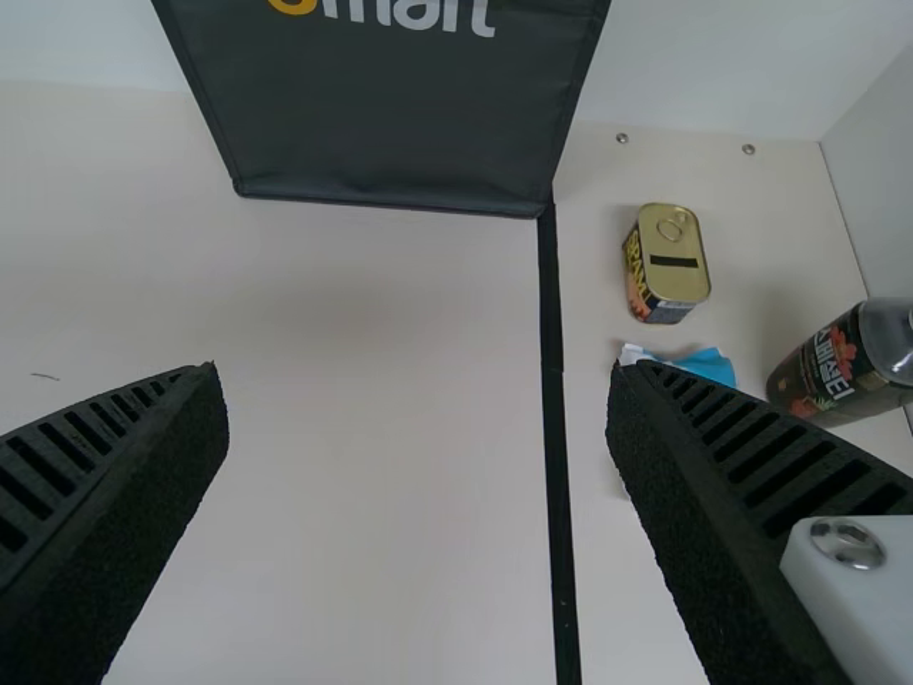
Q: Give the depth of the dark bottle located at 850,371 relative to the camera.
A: About 38.2 cm
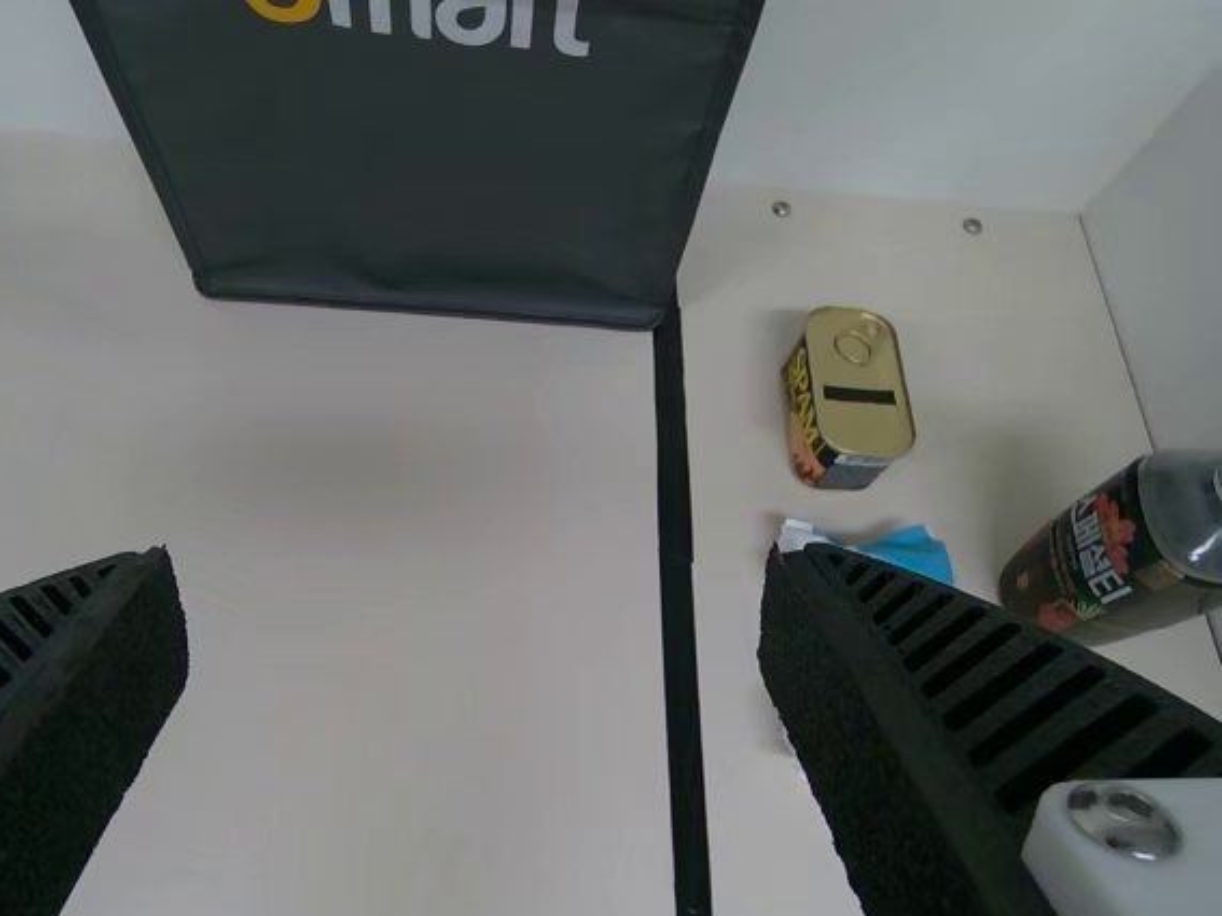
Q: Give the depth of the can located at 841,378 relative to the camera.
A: About 47.6 cm
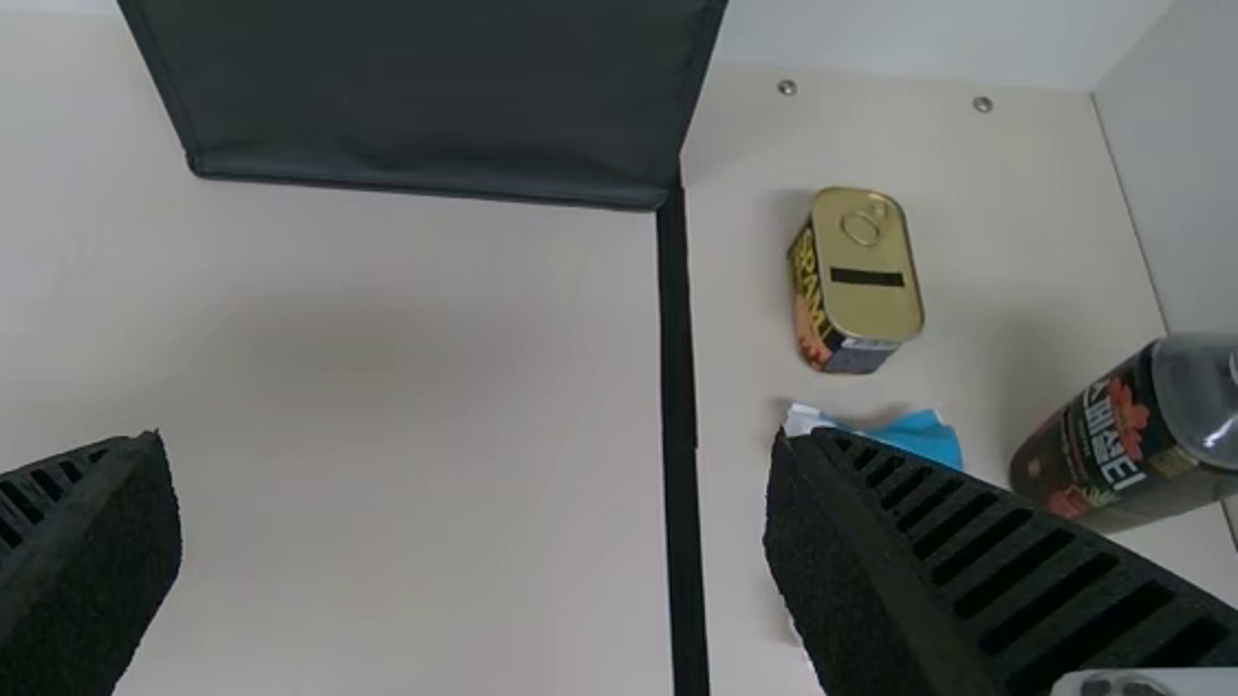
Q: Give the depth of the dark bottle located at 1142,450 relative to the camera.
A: About 38.2 cm
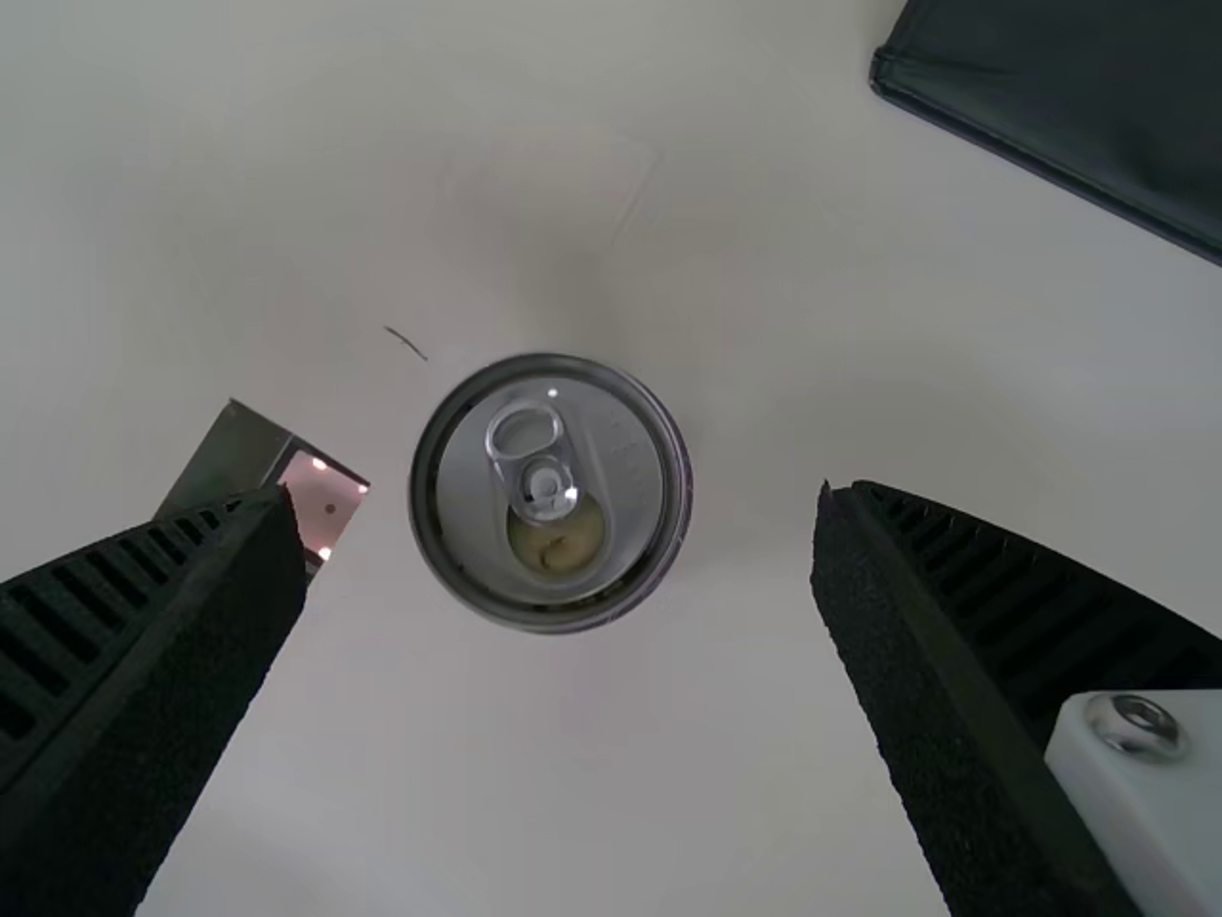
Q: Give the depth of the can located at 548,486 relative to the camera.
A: About 27.4 cm
